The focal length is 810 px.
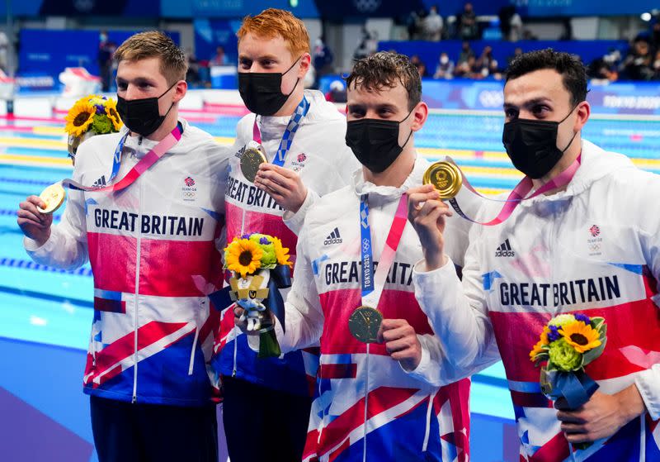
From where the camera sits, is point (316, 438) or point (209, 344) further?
point (209, 344)

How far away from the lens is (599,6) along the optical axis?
22.3 meters

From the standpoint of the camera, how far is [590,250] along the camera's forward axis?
2.00 meters

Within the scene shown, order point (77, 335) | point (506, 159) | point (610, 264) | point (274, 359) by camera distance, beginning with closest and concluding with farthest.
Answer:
point (610, 264), point (274, 359), point (77, 335), point (506, 159)

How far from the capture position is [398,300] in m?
2.23

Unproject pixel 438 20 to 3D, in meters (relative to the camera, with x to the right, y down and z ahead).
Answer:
(2.97, -5.75, 22.19)

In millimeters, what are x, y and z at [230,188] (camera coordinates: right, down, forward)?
(-348, -150, 2842)

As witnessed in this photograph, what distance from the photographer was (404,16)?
2530cm

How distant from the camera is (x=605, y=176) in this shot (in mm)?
2031

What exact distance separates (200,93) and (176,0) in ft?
38.3

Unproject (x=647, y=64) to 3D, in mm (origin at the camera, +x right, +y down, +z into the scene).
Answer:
(6505, -3401, 16641)

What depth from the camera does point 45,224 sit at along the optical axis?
111 inches

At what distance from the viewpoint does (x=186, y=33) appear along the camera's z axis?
30.2 m

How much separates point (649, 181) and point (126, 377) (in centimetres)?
179

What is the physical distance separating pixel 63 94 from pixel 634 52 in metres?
12.4

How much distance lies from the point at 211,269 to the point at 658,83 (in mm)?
13616

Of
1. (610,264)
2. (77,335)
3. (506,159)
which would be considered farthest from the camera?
(506,159)

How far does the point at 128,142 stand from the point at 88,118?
39 centimetres

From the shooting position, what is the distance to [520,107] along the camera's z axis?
2.08 meters

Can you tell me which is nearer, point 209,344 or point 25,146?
point 209,344

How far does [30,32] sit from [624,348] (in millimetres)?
28292

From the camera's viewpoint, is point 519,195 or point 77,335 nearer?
point 519,195

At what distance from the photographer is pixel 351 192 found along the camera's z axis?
2357 mm
